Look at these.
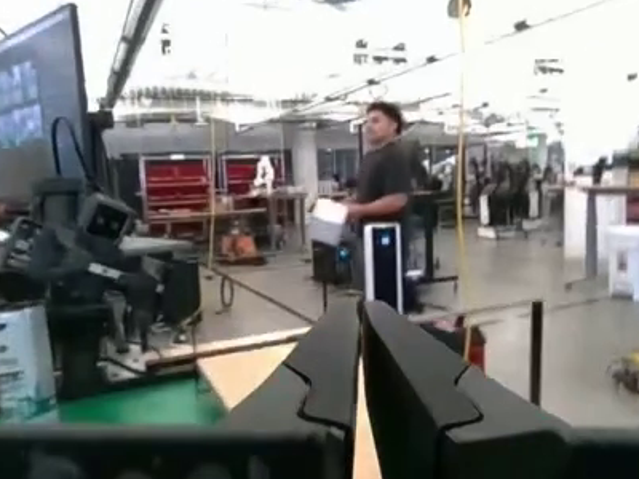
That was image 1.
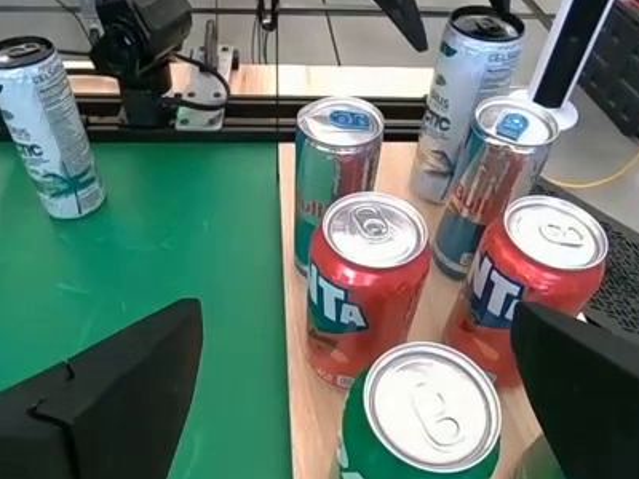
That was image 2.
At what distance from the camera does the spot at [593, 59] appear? around 229 cm
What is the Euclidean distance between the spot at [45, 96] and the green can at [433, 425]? around 37 cm
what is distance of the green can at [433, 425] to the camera around 20 cm
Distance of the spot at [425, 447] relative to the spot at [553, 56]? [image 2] around 221 cm
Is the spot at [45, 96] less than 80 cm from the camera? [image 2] yes
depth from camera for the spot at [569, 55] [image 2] around 202 cm
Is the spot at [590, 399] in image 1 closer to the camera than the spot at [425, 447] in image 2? no
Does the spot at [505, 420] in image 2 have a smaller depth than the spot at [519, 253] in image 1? yes
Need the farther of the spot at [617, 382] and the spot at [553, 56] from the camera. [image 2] the spot at [553, 56]
